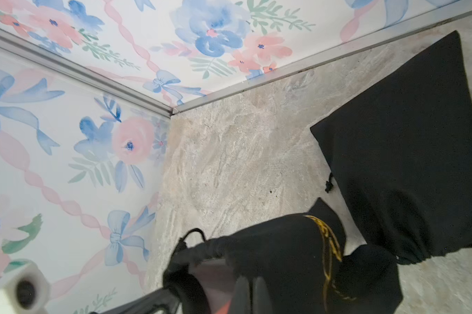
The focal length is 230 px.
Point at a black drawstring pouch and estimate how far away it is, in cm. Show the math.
Position in the image: (402, 142)
Opposite edges: (383, 79), (463, 246)
Apparent size = √((463 - 383)² + (246 - 79)²) = 185 px
Actual size ≈ 19.0 cm
Distance = focal length × actual size / apparent size = 230 × 19.0 / 185 = 23.6 cm
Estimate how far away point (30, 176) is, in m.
0.55
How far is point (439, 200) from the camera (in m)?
0.22
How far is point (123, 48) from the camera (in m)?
0.50
